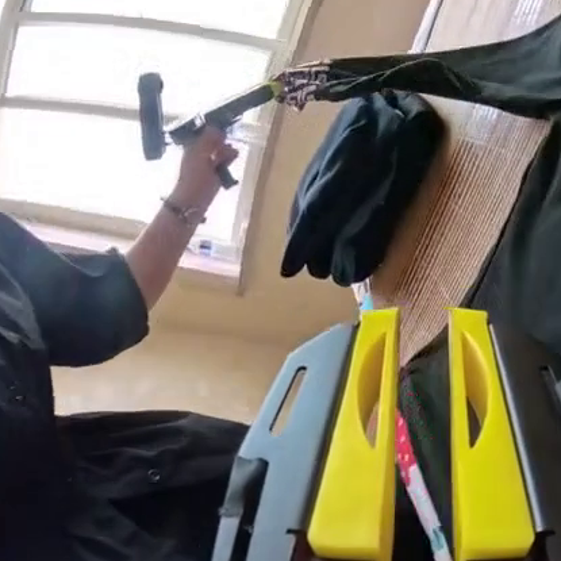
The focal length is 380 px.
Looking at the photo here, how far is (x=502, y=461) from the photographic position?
0.059 meters

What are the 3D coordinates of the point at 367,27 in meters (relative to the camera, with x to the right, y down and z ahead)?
(0.218, -0.832, 1.083)

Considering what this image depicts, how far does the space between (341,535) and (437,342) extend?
0.255 m

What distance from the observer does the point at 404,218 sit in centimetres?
43.5

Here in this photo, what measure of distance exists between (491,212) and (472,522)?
269 mm

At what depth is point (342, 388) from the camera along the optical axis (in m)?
0.087

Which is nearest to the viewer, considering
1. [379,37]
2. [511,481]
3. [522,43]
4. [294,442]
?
[511,481]

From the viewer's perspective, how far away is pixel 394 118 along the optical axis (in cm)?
39.4

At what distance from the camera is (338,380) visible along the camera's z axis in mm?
89

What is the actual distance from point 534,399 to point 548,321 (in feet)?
0.450

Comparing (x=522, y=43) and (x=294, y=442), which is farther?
(x=522, y=43)

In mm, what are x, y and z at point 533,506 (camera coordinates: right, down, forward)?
(42, 41, 48)

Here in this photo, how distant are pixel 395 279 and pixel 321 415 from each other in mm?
365

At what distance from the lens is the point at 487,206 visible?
271mm

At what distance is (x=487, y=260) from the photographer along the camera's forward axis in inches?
9.61

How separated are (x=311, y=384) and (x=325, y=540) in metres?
0.039

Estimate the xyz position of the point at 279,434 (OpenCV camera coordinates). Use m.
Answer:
(-0.002, 0.033, 0.080)

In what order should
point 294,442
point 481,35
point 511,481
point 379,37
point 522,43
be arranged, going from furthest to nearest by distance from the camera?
1. point 379,37
2. point 481,35
3. point 522,43
4. point 294,442
5. point 511,481

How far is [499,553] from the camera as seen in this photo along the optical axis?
4.5 cm

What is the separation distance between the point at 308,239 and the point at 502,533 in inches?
17.40

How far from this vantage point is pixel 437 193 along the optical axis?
368 mm

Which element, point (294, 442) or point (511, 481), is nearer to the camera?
point (511, 481)

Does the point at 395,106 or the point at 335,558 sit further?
the point at 395,106
